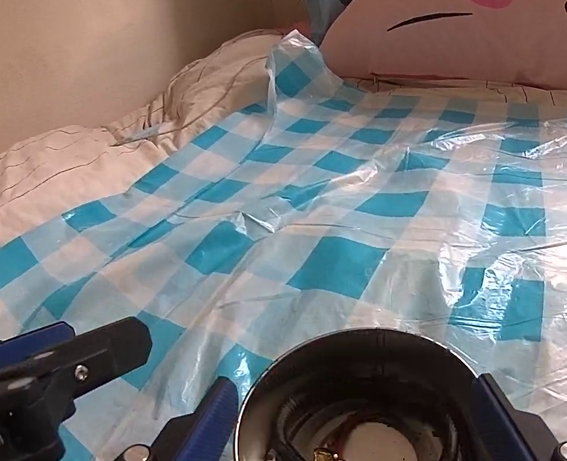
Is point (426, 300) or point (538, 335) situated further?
point (426, 300)

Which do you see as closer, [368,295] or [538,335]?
[538,335]

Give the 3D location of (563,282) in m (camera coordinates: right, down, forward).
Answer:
(0.178, 0.027, 0.176)

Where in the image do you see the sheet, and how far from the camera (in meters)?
[469, 249], 0.229 meters

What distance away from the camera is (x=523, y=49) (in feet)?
1.719

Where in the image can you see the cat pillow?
[555,5]

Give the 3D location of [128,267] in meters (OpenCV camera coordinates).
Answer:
(-0.137, 0.027, 0.290)

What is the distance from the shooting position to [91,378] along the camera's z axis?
0.096 metres

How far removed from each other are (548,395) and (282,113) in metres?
0.558

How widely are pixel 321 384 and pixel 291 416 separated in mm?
20

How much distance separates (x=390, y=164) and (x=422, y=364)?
0.317m

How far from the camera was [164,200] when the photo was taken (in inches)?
16.29

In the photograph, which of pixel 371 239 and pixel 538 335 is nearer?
pixel 538 335

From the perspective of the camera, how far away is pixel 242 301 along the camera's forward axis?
235 mm

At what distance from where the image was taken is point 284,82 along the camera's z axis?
0.622 m

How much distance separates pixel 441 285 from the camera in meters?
0.204

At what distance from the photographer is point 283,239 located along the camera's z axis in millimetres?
291

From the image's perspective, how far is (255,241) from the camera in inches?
11.93

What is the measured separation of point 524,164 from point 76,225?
510 millimetres
